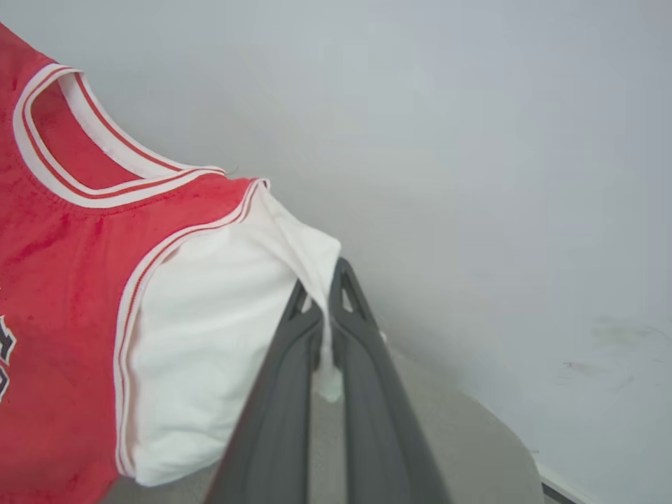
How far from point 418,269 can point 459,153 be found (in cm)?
19.3

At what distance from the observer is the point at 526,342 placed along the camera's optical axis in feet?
1.78

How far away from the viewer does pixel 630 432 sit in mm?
579

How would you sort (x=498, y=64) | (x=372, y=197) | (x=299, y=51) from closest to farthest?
(x=498, y=64), (x=299, y=51), (x=372, y=197)

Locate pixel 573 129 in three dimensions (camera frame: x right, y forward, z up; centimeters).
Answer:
(24.3, 34.9, 12.6)

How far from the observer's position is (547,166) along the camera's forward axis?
0.38 meters

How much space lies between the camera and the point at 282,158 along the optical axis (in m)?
0.50

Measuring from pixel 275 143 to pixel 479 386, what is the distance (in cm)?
57.0

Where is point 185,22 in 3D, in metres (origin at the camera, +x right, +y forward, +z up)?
(-0.198, 0.430, 0.305)

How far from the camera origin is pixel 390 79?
1.257 ft

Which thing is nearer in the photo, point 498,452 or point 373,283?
point 498,452

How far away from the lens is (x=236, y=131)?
1.659 feet

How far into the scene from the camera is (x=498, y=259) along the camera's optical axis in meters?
0.47

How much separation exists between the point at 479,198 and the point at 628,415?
472mm

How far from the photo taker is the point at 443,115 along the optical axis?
0.39 m

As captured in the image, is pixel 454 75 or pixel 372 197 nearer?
pixel 454 75

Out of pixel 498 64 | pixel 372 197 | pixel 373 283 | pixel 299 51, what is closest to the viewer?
pixel 498 64

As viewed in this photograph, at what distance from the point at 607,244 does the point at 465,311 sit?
214mm

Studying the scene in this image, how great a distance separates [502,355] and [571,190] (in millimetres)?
312

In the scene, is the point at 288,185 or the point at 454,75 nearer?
the point at 454,75

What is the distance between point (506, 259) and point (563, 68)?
0.776 ft

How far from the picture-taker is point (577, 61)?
0.32 m

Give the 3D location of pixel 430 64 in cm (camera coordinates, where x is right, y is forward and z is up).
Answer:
(10.1, 36.0, 20.0)
